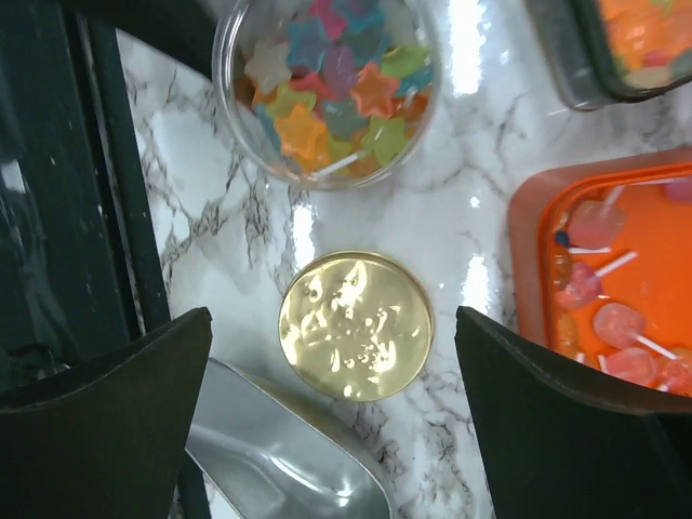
- Estimate the camera's range to the metal scoop at pixel (287, 460). Give it in millimeters. Roughly is fine. Return JSON.
- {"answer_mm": 267}
- is the orange tray at pixel (530, 248) more distant from the lens than the surface at (148, 70)
Return JSON.
- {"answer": false}
- What's nearer the camera in this picture, the jar at pixel (331, 85) or the flat gold lid at pixel (354, 325)? Return JSON.
- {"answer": "jar"}
- Where along the depth axis is the surface at (132, 130), counting from the camera, in millimeters? Roughly is fine. Return JSON.
- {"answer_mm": 229}
